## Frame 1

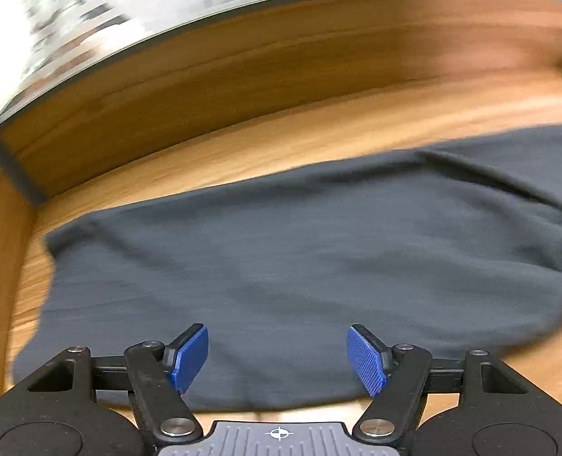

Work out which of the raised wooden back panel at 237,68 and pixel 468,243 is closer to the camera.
pixel 468,243
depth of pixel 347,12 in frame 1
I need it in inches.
12.8
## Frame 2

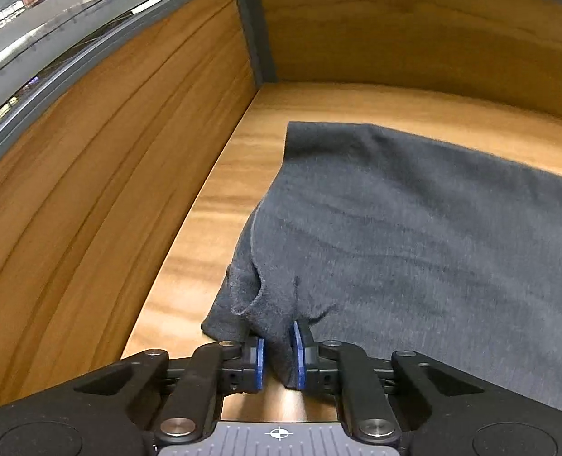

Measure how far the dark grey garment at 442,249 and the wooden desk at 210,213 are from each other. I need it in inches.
6.5
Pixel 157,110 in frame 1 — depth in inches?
13.8
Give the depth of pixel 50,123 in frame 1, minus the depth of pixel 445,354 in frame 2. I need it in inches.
6.4
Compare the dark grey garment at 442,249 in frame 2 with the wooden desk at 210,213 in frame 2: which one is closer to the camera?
dark grey garment
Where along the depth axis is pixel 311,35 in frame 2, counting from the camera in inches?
12.6
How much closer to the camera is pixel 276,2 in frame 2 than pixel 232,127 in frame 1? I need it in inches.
4.0
